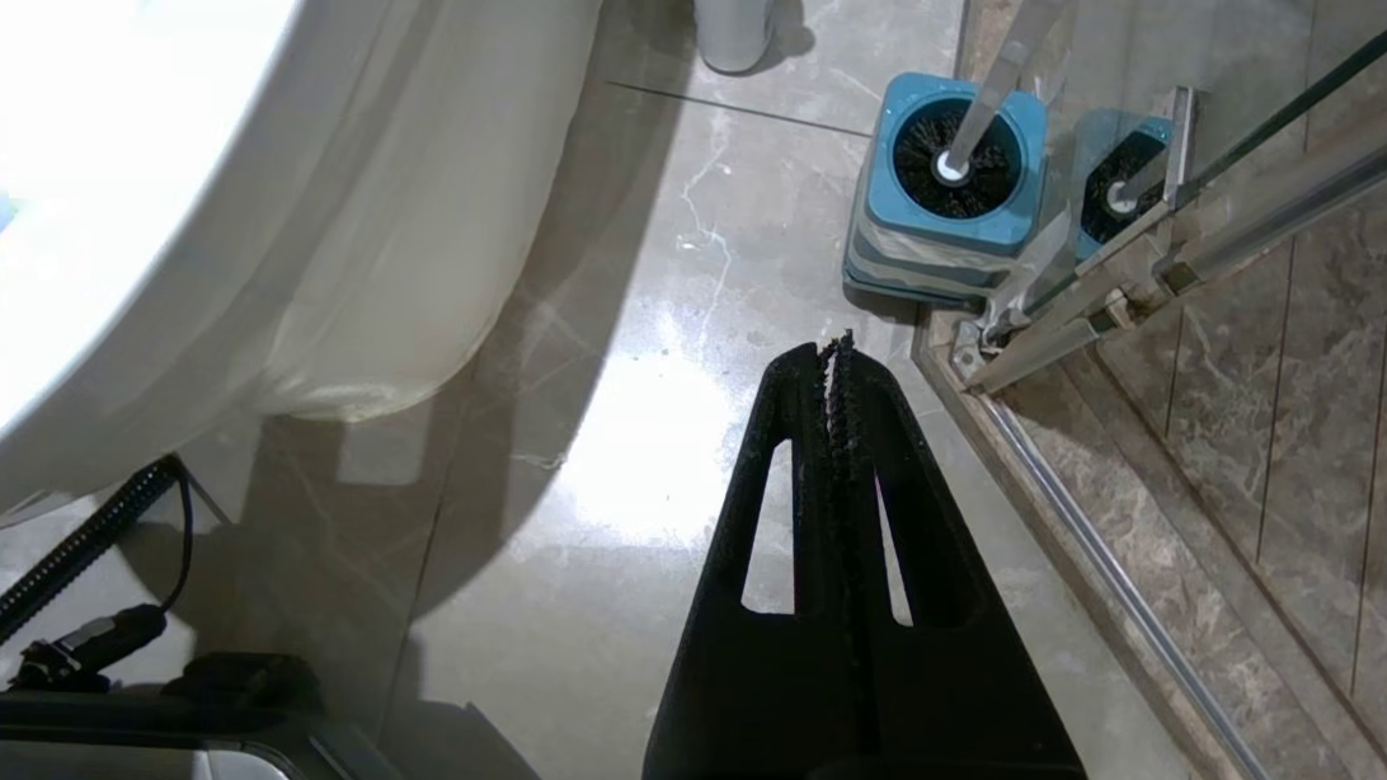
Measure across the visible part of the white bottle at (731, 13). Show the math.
Actual size ~ 5.8 cm
Edge pixels: (695, 13), (771, 13)
Apparent size = 771 - 695 = 76 px
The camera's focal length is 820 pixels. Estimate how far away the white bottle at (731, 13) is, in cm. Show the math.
Depth = focal length * actual size / apparent size = 820 * 5.8 / 76 = 62.6 cm
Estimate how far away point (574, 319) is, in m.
0.655
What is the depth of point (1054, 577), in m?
0.633
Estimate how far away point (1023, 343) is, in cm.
49.0
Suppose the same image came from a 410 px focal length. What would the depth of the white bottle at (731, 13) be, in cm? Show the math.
Depth = focal length * actual size / apparent size = 410 * 5.8 / 76 = 31.3 cm
